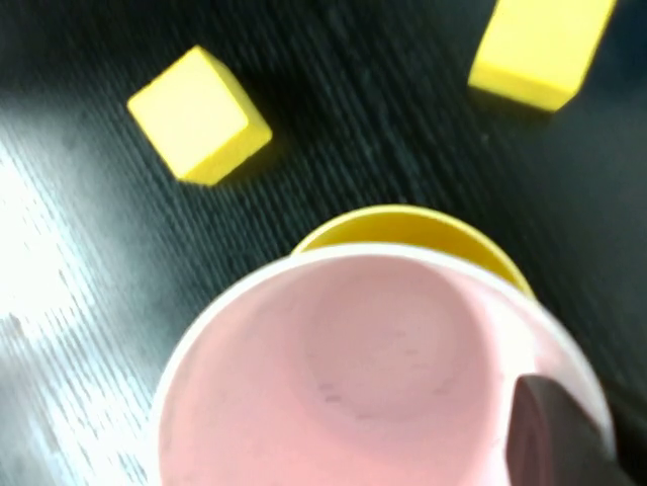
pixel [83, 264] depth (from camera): 28cm.
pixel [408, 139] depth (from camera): 26cm.
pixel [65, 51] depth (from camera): 28cm.
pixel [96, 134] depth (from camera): 28cm.
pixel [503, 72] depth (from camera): 22cm.
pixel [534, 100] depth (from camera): 24cm.
